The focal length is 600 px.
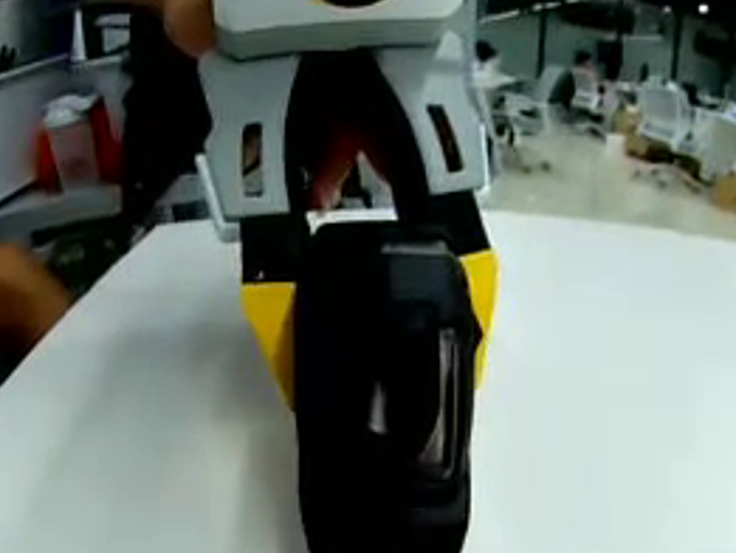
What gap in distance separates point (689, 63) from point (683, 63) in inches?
2.32

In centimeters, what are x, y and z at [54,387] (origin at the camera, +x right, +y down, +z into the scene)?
(-14.9, 4.4, 25.4)

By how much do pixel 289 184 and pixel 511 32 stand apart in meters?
5.576

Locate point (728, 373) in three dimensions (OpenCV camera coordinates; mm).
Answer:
(182, 38, 261)

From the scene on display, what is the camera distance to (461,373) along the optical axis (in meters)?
0.141

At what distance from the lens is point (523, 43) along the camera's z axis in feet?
16.844

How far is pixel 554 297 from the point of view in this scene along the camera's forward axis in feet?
1.097

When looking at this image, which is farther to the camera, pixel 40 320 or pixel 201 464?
pixel 40 320

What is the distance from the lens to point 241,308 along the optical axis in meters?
0.325

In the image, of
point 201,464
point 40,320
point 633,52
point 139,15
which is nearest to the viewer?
point 201,464

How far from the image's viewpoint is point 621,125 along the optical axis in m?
4.475

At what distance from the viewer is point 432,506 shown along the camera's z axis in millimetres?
137

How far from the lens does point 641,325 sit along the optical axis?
305 millimetres

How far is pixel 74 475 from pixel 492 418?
16.2 cm

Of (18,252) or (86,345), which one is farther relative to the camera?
(18,252)

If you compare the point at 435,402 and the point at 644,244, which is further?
the point at 644,244

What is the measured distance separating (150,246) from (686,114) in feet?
14.636

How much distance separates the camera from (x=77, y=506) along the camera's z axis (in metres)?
0.179

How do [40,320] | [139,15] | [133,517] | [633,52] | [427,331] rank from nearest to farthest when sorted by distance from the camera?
[427,331] < [133,517] < [40,320] < [139,15] < [633,52]

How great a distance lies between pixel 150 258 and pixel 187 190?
1.890ft

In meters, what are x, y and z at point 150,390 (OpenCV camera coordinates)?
(-0.096, 0.046, 0.248)

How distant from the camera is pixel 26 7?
7.055ft

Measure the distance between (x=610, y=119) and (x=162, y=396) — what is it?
5.132m
